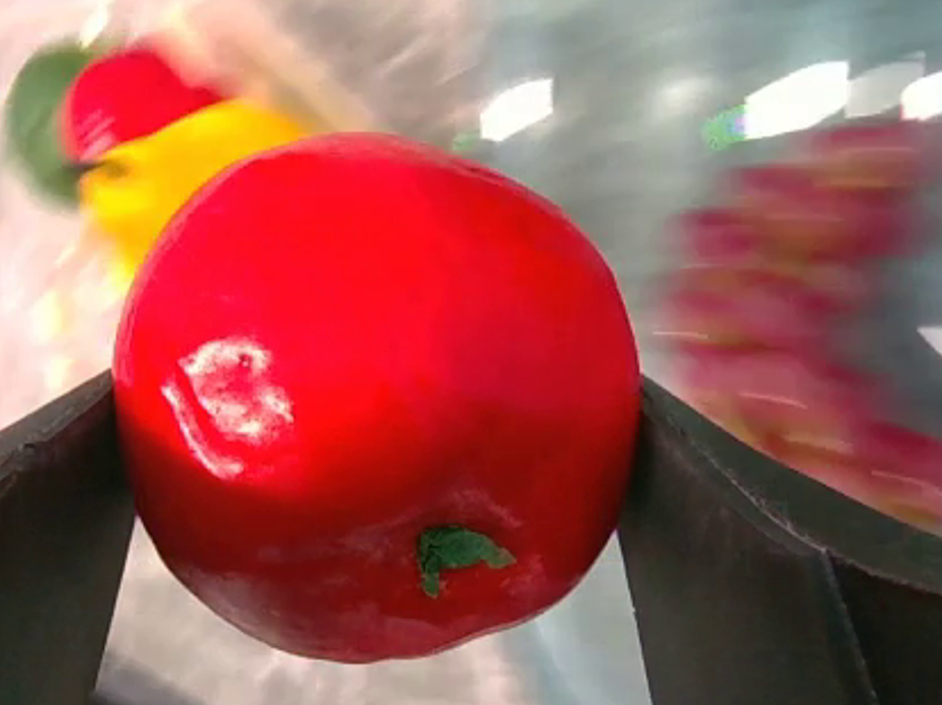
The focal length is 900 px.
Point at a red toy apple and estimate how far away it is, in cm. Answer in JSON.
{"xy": [367, 310], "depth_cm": 10.3}
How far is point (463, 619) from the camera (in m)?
0.112
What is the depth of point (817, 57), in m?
0.244
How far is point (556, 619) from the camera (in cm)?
31.1
